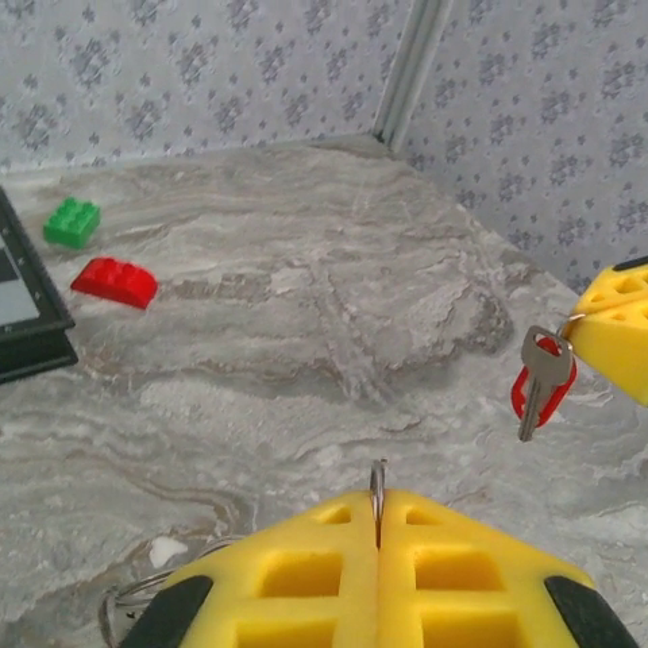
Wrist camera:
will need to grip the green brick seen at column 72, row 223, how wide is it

Somewhere near 4 cm.

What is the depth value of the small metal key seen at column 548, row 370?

Looks like 21 cm.

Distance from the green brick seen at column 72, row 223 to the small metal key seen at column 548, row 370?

roughly 44 cm

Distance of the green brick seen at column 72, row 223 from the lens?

Its depth is about 47 cm.

